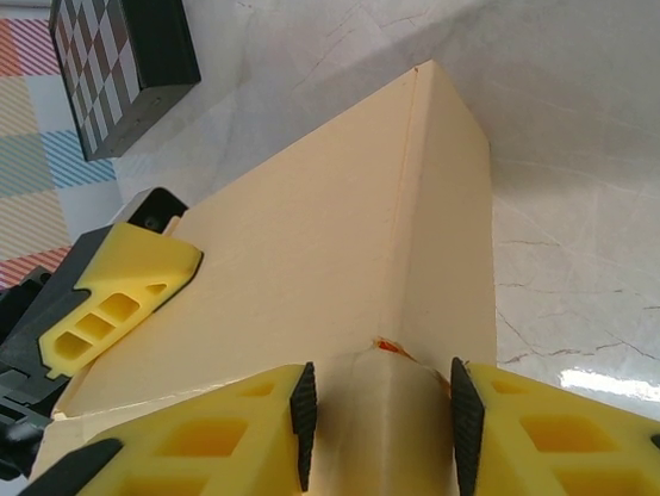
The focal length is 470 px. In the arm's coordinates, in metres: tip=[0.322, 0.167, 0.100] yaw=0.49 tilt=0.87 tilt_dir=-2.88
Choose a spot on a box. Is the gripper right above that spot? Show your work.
Box: pixel (353, 240)
Spot straight below the gripper: (383, 388)
Error right in the picture ≈ -0.025 m
Error up in the picture ≈ 0.021 m
Picture right, in the arm's axes = (cos(yaw), sin(yaw)) = (cos(0.49), sin(0.49)) = (0.882, 0.471)
Picture up, in the arm's axes = (-sin(yaw), cos(yaw)) = (-0.471, 0.882)
Move = error right × picture right + error up × picture up = -0.025 × (0.882, 0.471) + 0.021 × (-0.471, 0.882) = (-0.032, 0.007) m
New position = tip + move = (0.322, 0.167) + (-0.032, 0.007) = (0.290, 0.174) m
Distance to move = √((-0.032)² + 0.007²) = 0.033 m
Lined up (within 0.02 m)? 0.033 ≥ 0.02, so no
